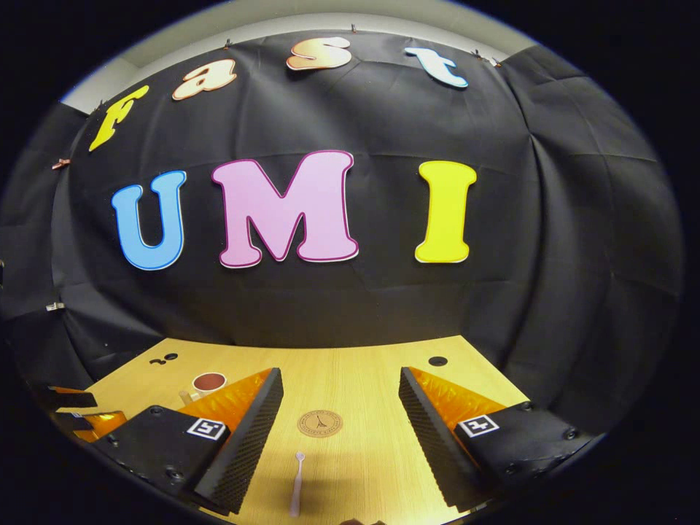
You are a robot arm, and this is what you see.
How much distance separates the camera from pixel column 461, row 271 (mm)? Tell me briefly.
The depth is 626 mm.
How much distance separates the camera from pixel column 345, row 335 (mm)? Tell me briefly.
The depth is 659 mm.
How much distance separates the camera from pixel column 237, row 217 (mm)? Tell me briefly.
The depth is 518 mm.
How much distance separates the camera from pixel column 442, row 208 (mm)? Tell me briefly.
The depth is 576 mm.
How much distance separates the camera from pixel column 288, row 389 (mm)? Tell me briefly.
The depth is 464 mm.
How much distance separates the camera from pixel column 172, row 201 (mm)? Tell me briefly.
The depth is 476 mm.
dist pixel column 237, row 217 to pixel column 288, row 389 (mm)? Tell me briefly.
About 489 mm.
